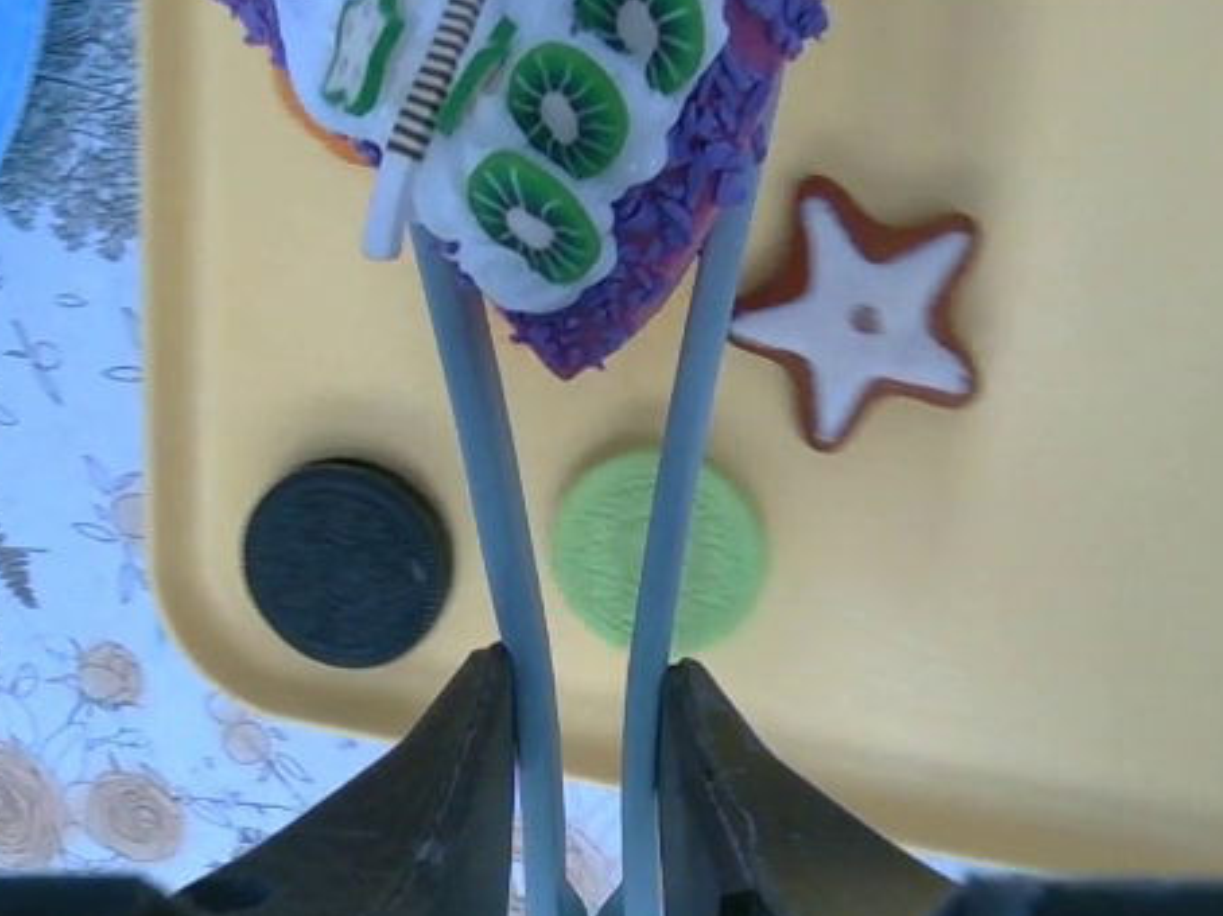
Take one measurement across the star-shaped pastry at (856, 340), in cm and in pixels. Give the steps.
Physical size ≈ 4.2 cm
Edges: (827, 452), (886, 228)
Size in the image = sqrt((886 - 827)^2 + (452 - 228)^2) = 232 px
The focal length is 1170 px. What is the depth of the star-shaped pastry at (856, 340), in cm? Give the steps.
Depth = focal length * physical size / size in the image = 1170 * 4.2 / 232 = 21.2 cm
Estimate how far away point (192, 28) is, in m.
0.233
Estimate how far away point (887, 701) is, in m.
0.244
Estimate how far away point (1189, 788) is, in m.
0.235
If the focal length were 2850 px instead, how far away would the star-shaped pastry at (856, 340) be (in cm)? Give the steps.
Depth = focal length * physical size / size in the image = 2850 * 4.2 / 232 = 51.6 cm
